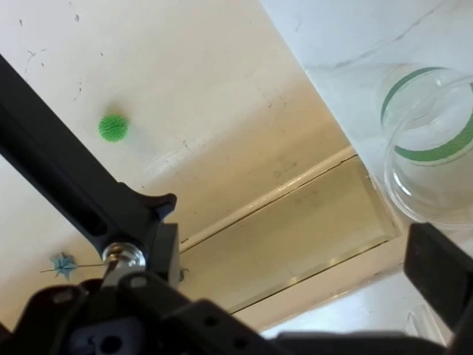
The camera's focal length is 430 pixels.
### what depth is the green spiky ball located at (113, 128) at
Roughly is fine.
about 24 inches

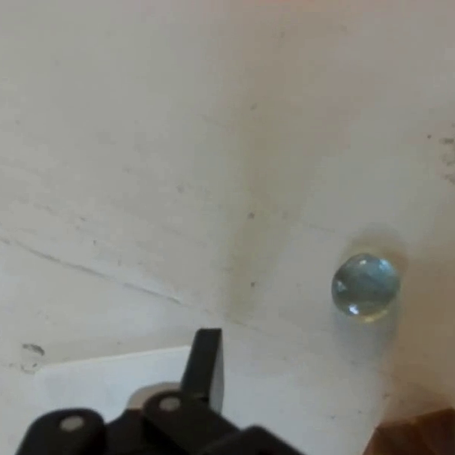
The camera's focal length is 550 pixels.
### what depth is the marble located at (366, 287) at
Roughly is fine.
about 6 inches

